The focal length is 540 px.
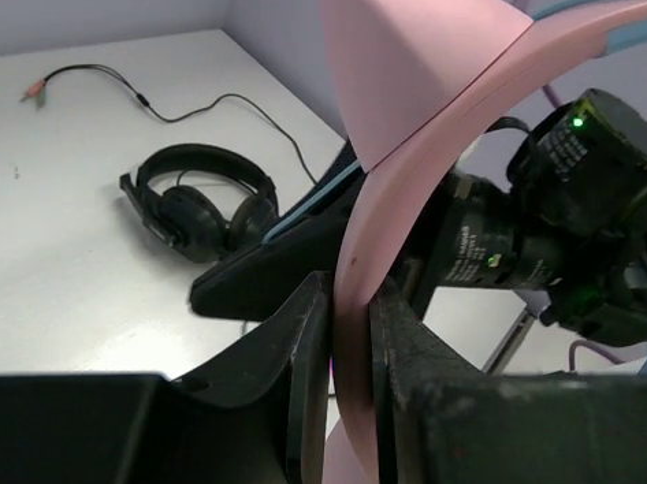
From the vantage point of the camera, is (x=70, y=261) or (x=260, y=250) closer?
(x=260, y=250)

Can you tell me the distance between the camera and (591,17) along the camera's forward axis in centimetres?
9.8

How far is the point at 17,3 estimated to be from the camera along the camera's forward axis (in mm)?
672

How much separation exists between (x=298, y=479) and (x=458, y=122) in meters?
0.071

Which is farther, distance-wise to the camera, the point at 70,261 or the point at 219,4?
the point at 219,4

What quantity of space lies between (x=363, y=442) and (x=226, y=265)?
0.453 ft

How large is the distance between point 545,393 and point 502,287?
272 mm

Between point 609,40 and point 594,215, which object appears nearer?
point 609,40

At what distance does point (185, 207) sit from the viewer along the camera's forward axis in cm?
56.2

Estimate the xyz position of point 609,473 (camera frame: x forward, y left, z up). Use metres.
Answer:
(0.029, -0.016, -0.013)

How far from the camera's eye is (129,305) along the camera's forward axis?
1.784ft

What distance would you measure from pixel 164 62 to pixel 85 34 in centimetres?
10.9

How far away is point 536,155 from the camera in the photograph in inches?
10.33

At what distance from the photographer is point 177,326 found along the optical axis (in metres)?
0.549

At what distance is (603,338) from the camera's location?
303 mm

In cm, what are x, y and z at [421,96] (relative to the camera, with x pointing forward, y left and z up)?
(10.6, -2.0, 3.0)

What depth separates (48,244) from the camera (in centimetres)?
55.4
